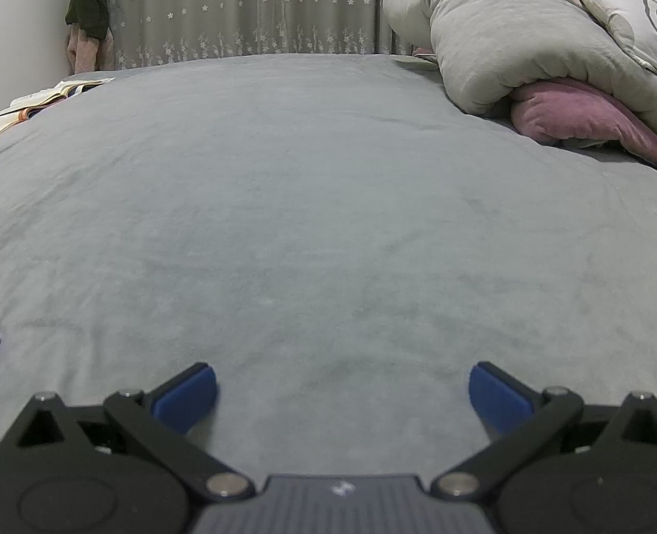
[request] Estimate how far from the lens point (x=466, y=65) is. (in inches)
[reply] 19.0 in
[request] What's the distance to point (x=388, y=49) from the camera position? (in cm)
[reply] 201.1 cm
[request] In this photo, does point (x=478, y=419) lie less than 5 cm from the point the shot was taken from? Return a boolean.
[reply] false
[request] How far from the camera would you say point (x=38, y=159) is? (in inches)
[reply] 15.5 in
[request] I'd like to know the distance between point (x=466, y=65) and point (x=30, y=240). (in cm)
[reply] 55.7 cm
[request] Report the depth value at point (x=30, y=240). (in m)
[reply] 0.228 m
